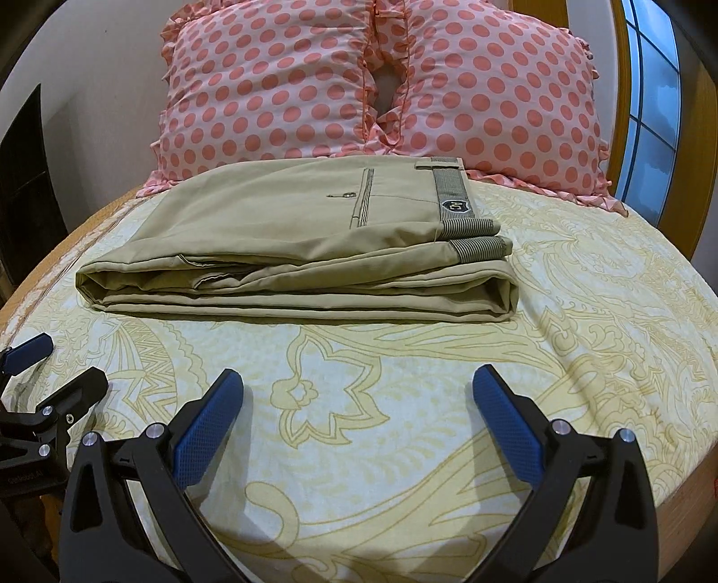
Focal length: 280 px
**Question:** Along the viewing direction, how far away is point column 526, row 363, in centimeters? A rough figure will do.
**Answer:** 12 centimeters.

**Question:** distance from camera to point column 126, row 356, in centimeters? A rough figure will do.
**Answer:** 12 centimeters.

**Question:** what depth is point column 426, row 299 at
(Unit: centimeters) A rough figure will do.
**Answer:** 15 centimeters.

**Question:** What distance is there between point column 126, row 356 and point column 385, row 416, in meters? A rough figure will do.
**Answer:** 0.15 meters.

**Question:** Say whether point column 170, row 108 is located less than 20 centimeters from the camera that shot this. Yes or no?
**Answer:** No.

